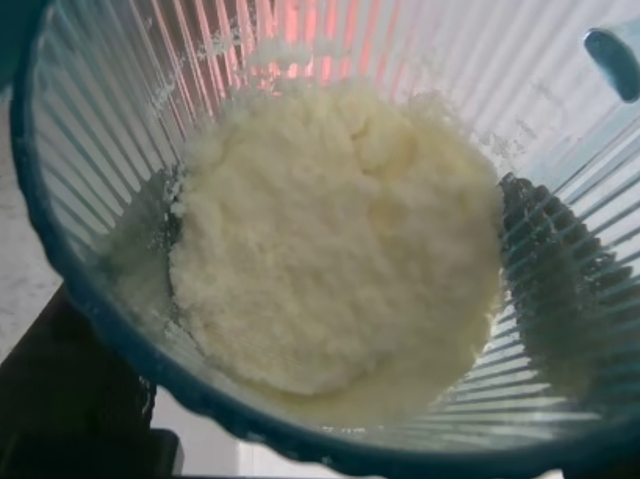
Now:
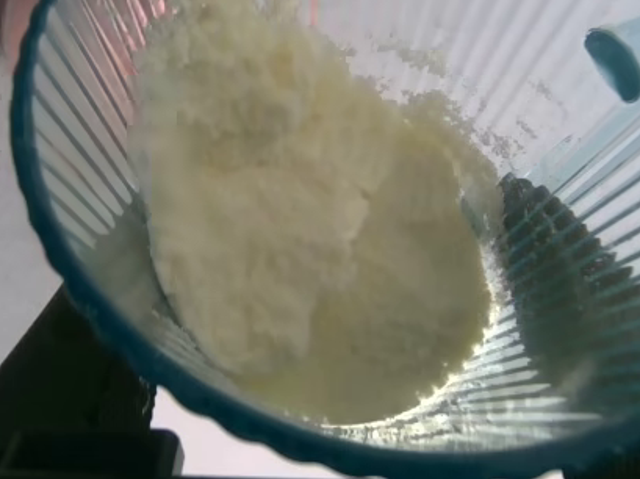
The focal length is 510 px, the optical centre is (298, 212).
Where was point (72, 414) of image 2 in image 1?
on the gripper
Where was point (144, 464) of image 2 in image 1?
on the gripper
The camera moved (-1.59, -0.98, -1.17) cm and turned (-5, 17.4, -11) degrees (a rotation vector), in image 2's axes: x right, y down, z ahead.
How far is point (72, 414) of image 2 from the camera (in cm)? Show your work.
In image 1: it moves with the camera, so can't triangulate
Depth by eye ≈ 7.1 cm
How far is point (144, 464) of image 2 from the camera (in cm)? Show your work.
In image 1: it moves with the camera, so can't triangulate
Depth by eye ≈ 6.5 cm
